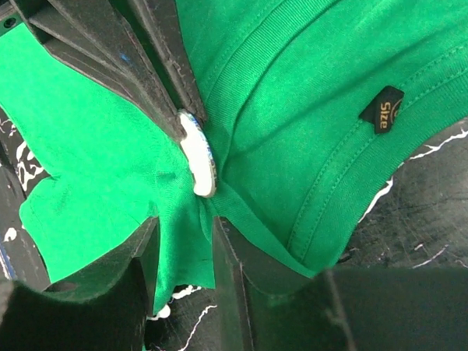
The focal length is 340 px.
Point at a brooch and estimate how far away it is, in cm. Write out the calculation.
Pixel: (199, 163)
Opposite edges: (185, 110), (209, 197)
Apparent span = √((209 - 185)² + (197 - 110)²) = 90 px
True span ≈ 3.9 cm
Depth = focal length · true span / apparent span = 340 · 3.9 / 90 = 14.7 cm
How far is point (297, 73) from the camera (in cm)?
16.0
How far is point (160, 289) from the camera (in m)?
0.191
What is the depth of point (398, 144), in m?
0.142
